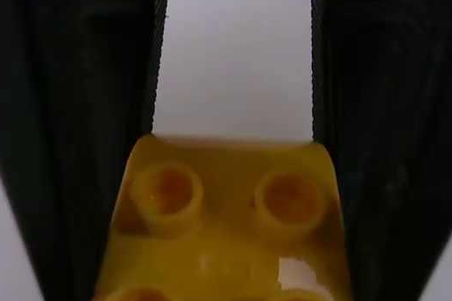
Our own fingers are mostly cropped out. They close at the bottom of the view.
Q1. Which side of the fingers is the yellow block at (221,254) on, and how far over? A rough figure will do.
A1. right: 1 mm

